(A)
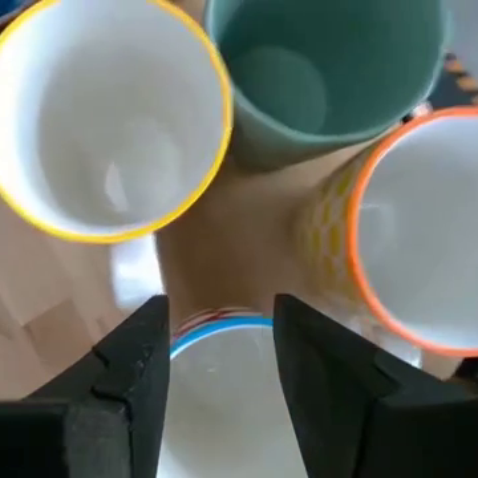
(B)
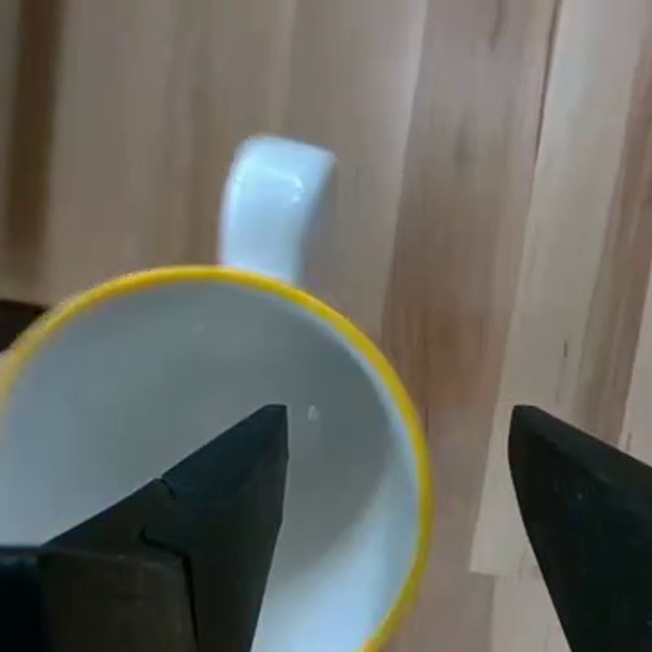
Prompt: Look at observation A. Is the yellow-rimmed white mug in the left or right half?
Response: left

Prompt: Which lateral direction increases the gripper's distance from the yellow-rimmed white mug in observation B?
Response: right

